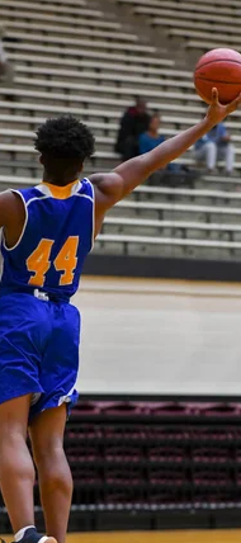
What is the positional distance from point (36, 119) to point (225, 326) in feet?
11.1

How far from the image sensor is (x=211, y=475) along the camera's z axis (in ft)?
41.3

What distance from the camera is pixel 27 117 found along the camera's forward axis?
15187 millimetres

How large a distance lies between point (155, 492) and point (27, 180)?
10.9 feet

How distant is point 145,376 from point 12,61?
4846 millimetres

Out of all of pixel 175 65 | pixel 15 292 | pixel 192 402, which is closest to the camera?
pixel 15 292

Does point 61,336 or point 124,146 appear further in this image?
point 124,146

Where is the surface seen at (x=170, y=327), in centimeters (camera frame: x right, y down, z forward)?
(54, 61, 1376)

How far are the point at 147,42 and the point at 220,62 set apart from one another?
44.7 feet

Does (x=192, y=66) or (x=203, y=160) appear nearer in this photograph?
(x=203, y=160)

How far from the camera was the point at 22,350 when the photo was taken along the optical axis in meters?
4.81

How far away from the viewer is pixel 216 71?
17.3 feet

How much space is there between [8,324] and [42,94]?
11.3 metres

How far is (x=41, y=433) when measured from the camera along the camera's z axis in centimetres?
498

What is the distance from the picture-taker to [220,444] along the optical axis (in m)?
12.7

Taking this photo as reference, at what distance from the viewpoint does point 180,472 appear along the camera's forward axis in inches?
491

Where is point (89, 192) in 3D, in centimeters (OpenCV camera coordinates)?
(-12, -31, 503)

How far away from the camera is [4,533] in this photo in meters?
11.8

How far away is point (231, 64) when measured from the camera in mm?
5282

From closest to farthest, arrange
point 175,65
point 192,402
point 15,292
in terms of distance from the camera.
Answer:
point 15,292, point 192,402, point 175,65

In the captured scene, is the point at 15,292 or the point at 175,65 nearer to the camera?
the point at 15,292

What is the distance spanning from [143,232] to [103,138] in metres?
2.13

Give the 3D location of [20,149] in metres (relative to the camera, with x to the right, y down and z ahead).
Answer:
(-1.09, -1.34, 14.09)
